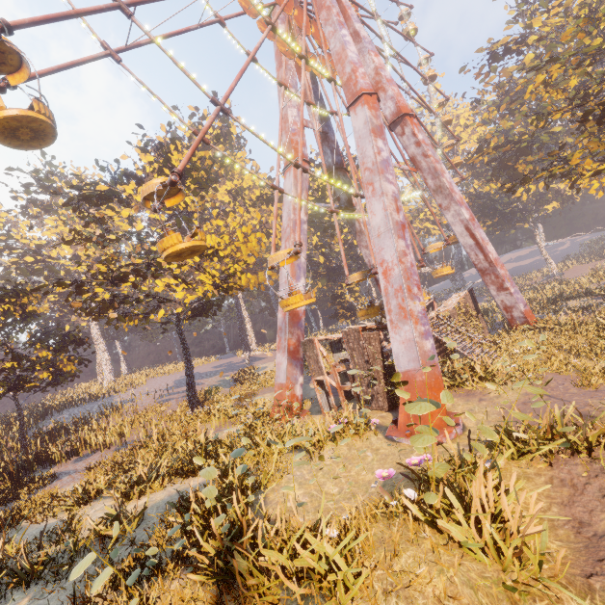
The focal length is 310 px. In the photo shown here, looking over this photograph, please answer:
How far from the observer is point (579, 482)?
636 centimetres

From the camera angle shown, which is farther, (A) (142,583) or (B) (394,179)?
(B) (394,179)

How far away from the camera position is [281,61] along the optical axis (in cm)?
2135

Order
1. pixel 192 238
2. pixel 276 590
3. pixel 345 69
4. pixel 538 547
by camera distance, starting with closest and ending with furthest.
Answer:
pixel 538 547, pixel 276 590, pixel 192 238, pixel 345 69

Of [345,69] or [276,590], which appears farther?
[345,69]

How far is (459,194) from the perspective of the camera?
19673mm

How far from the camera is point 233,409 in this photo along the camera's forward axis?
20518mm

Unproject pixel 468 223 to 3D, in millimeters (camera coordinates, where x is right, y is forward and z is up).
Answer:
(10554, 19697, 4988)

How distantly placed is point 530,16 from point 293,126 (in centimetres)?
2643

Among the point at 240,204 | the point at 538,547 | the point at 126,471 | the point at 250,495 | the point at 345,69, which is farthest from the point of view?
the point at 240,204

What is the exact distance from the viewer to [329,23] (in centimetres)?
1786

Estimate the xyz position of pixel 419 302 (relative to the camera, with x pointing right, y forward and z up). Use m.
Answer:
(4.53, 11.98, -0.02)

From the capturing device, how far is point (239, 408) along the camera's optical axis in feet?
64.5

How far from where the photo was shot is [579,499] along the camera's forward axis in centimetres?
609

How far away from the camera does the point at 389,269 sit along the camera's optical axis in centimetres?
1283

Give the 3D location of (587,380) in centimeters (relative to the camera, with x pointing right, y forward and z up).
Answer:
(1001, 1089, -273)

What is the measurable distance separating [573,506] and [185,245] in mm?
11955

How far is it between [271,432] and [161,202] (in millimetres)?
10704

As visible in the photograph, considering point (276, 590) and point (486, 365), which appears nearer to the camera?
point (276, 590)

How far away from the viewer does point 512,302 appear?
20359 millimetres

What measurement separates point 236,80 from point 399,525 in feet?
55.0

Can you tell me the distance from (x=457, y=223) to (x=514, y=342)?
322 inches

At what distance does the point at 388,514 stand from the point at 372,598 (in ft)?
4.31
